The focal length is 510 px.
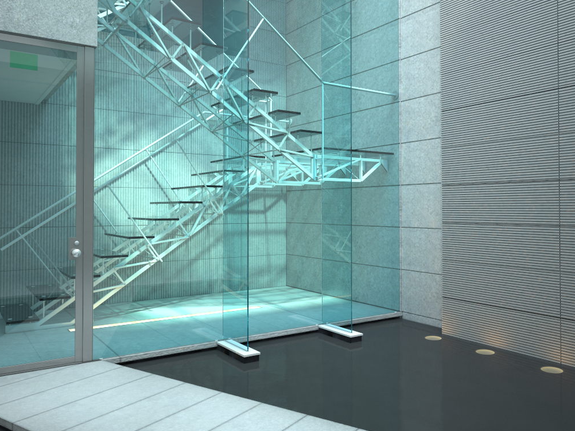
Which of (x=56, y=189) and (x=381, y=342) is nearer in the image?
(x=56, y=189)

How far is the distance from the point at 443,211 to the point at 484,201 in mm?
396

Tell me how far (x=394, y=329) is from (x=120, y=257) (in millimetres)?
2388

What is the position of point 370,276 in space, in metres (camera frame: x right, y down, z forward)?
(0.76, 0.56, 4.68)

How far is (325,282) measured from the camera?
14.2 ft

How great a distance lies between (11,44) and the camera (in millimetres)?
3044

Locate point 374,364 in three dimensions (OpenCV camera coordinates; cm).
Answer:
(59, 100, 346)

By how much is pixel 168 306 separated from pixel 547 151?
2850 millimetres

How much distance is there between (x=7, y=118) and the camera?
3.04m

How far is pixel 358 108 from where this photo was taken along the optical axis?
4587 mm

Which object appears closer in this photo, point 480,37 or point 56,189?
point 56,189

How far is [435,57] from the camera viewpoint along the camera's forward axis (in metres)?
4.51

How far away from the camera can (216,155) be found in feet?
12.5

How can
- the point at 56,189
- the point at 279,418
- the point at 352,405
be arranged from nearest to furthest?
the point at 279,418
the point at 352,405
the point at 56,189

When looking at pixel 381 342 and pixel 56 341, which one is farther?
pixel 381 342

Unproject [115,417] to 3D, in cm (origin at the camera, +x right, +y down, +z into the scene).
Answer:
(-81, 95, 243)

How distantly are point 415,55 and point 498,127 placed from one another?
129 cm

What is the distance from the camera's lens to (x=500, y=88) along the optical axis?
379cm

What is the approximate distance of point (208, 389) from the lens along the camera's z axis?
9.19 feet

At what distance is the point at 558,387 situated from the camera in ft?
9.87

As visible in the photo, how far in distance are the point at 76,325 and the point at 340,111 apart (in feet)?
8.27

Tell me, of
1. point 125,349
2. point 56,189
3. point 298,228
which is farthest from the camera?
point 298,228

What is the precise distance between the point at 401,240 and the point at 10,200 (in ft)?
10.9
